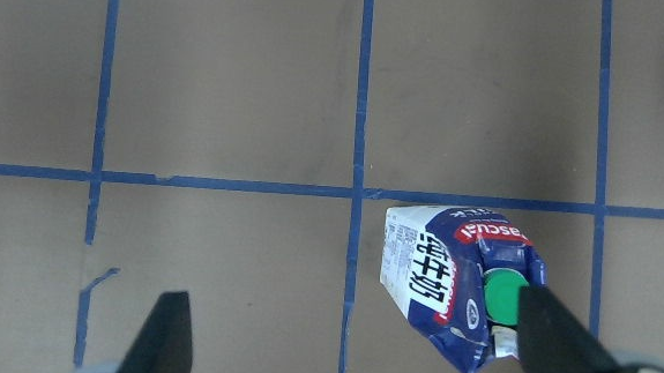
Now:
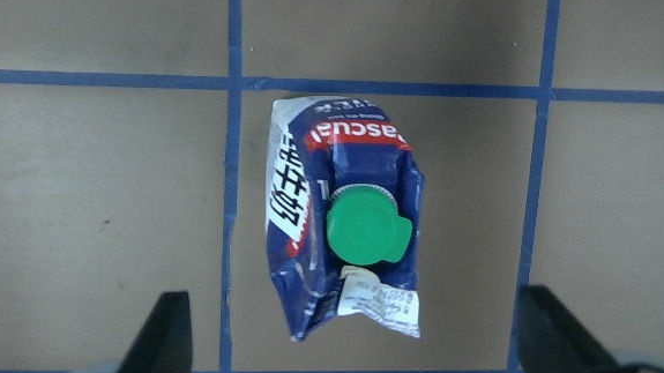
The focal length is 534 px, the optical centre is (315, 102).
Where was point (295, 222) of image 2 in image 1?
[440, 299]
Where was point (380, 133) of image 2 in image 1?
[509, 232]
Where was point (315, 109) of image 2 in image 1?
[450, 214]
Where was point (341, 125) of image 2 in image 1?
[482, 226]
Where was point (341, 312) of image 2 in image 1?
[498, 355]
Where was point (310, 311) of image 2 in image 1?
[478, 356]
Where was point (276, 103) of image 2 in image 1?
[391, 210]
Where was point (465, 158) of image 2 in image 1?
hidden
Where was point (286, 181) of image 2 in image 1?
[428, 269]
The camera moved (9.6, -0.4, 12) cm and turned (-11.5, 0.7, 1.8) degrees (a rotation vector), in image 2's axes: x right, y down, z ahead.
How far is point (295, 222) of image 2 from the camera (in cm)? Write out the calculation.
Match in image 1: (440, 299)
Lens distortion: small
Corrected for the turn = (440, 299) rotated by (11.5, -0.7, -1.8) degrees = (431, 180)
Disparity in x = 431 − 295 = 136 px
Pixels from centre = 431 − 315 = 116 px
Depth = (focal length × move right − pixels from centre × move ahead) ÷ disparity = (534 × 9.6 − 116 × 12) ÷ 136 = (5126.4 − 1392) ÷ 136 = 3734.4 ÷ 136 = 27.5 cm
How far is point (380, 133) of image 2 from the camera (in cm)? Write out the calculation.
Match in image 1: (509, 232)
Lens distortion: small
Corrected for the turn = (509, 232) rotated by (11.5, -0.7, -1.8) degrees = (499, 116)
Disparity in x = 499 − 380 = 119 px
Pixels from centre = 499 − 315 = 184 px
Depth = (focal length × move right − pixels from centre × move ahead) ÷ disparity = (534 × 9.6 − 184 × 12) ÷ 119 = (5126.4 − 2208) ÷ 119 = 2918.4 ÷ 119 = 24.5 cm
